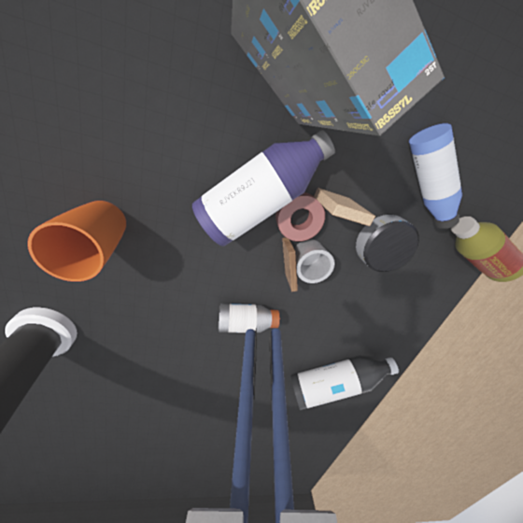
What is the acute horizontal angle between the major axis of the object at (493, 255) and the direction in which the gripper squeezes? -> about 35°
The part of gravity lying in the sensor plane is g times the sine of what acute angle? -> about 31°
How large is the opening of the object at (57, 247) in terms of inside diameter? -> about 63 millimeters
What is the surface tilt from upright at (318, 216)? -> about 89°
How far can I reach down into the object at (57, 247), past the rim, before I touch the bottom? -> about 93 millimeters
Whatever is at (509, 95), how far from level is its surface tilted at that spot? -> about 0°
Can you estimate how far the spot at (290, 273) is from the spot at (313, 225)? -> about 75 millimeters
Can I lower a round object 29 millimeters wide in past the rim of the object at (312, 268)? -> yep
